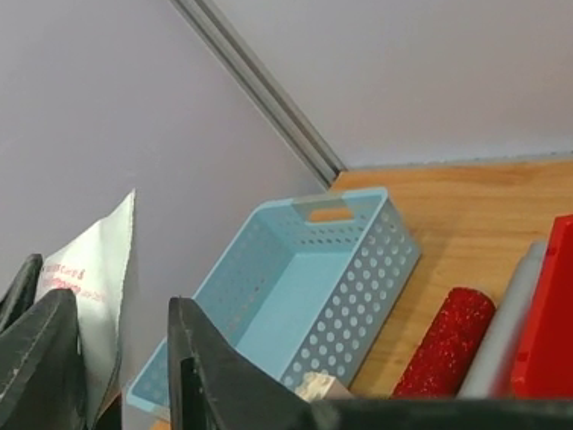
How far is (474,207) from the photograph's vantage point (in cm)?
72.0

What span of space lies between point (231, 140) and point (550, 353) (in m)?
0.526

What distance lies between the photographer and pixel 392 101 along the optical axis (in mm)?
796

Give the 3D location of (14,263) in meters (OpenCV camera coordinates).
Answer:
(-0.314, 0.056, 0.711)

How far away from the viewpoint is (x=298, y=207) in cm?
77.6

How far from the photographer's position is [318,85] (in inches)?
33.59

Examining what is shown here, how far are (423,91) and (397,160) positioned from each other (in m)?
0.136

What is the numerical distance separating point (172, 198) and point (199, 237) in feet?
0.217

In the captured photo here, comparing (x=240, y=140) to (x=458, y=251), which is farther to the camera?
(x=240, y=140)

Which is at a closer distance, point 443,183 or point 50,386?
point 50,386

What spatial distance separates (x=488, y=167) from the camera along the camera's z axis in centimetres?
75.5

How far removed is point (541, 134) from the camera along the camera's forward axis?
71.1 cm

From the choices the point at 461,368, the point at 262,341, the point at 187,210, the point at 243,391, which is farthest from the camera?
the point at 187,210

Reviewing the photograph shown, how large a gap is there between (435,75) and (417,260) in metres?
0.195

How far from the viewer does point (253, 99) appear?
2.982ft

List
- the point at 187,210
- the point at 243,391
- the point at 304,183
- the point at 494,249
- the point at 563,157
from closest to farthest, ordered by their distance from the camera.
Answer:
the point at 243,391 → the point at 494,249 → the point at 563,157 → the point at 187,210 → the point at 304,183

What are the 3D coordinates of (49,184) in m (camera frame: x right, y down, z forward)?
(-0.280, -0.037, 0.737)

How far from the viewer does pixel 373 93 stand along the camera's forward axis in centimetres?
80.7

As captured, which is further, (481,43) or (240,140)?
(240,140)

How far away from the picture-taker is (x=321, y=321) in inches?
23.70

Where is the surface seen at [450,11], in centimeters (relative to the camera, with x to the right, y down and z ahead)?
(14.8, -19.1, 65.8)

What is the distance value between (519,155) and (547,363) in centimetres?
33.5

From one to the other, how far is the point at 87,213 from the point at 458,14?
0.451 meters
